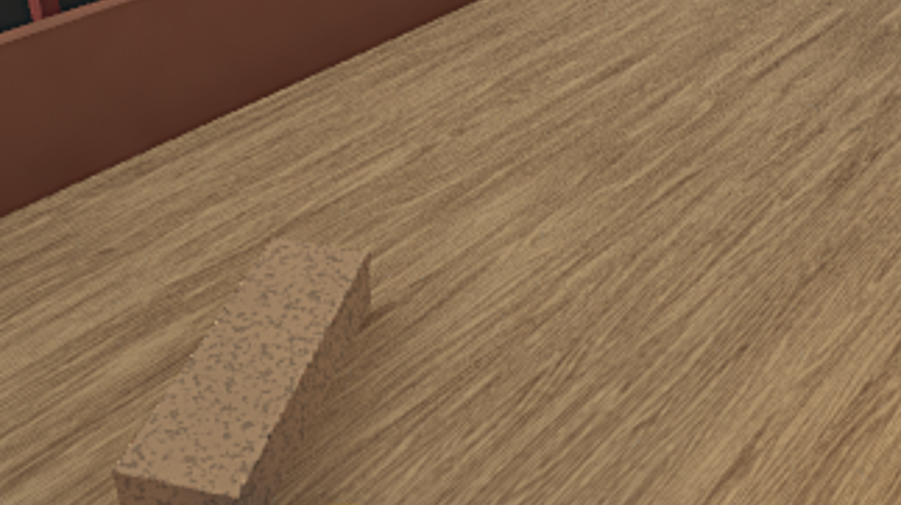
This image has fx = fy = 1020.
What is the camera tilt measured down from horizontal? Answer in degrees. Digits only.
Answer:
36
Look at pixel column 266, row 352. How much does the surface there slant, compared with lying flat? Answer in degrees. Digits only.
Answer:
0
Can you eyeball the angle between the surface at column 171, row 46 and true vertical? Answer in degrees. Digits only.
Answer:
0
